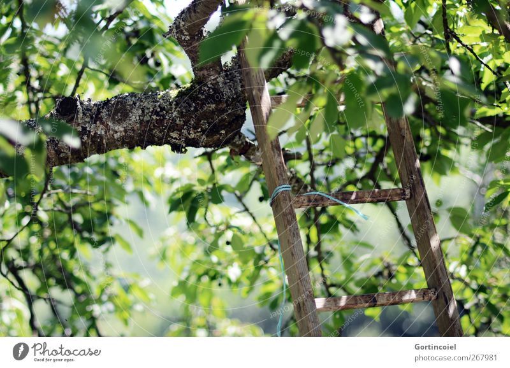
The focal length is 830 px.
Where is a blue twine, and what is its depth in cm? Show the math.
Position in the image: (279, 247)
Endpoints: (276, 334), (315, 191)
Span in the image = sqrt((315 - 276)^2 + (334 - 191)^2) = 148 px
Actual span: about 40.0 cm
Distance = focal length * actual span / span in the image = 830 * 40.0 / 148 = 224.3 cm
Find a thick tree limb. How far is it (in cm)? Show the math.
Position in the image: (155, 121)
Endpoints: (0, 173), (245, 110)
Span in the image = sqrt((245 - 0)^2 + (173 - 110)^2) = 253 px
Actual span: about 70.9 cm
Distance = focal length * actual span / span in the image = 830 * 70.9 / 253 = 232.6 cm
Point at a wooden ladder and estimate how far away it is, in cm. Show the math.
Position in the image: (351, 197)
Endpoints: (239, 52), (448, 335)
Span in the image = sqrt((448 - 239)^2 + (335 - 52)^2) = 352 px
Actual span: about 98.6 cm
Distance = focal length * actual span / span in the image = 830 * 98.6 / 352 = 232.5 cm
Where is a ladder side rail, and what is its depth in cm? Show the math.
Position in the image: (282, 202)
Endpoints: (244, 44), (313, 334)
Span in the image = sqrt((313 - 244)^2 + (334 - 44)^2) = 298 px
Actual span: about 80.3 cm
Distance = focal length * actual span / span in the image = 830 * 80.3 / 298 = 223.7 cm
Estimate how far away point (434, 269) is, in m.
2.401
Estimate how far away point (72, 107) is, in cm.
228.7
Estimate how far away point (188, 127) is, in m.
2.356
